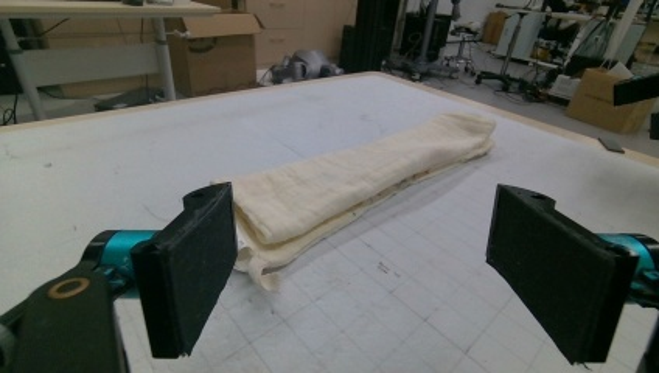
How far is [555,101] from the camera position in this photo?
10.111 ft

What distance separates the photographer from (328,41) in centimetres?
331.7

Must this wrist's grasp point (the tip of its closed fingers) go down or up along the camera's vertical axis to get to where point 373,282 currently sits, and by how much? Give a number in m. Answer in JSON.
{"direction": "down", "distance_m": 0.049}

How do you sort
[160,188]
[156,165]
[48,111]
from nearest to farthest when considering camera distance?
1. [160,188]
2. [156,165]
3. [48,111]

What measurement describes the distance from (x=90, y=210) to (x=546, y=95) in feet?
12.14

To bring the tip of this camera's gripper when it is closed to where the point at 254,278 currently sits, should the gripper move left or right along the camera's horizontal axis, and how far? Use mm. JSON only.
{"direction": "left", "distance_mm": 52}

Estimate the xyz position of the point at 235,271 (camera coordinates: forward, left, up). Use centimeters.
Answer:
(19.9, 5.6, -5.0)

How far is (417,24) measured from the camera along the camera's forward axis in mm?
3798

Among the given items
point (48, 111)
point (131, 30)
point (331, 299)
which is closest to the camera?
point (331, 299)

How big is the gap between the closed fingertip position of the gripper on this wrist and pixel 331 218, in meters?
0.13

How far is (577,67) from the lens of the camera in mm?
2995

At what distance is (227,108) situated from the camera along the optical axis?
0.42 meters

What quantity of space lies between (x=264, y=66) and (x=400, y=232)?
3.02 m

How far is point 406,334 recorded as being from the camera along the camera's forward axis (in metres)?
0.17

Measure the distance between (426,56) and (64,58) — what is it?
335.4 centimetres

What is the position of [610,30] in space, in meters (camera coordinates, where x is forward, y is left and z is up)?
(3.212, -2.685, 1.501)

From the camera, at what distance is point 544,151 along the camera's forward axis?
0.40 meters

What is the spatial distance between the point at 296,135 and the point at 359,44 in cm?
123.4

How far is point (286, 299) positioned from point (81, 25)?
254.6 centimetres

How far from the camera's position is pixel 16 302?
169 mm

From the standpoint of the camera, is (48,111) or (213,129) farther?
(48,111)

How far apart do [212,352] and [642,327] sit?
0.24 metres

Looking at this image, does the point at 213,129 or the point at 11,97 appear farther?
the point at 11,97

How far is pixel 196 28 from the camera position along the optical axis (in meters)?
2.10

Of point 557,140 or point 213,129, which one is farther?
point 557,140

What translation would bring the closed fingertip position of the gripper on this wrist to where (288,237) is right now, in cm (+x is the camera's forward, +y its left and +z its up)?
(9.5, 3.5, -2.3)

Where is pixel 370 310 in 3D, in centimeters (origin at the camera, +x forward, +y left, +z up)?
(18.4, -2.2, -6.7)
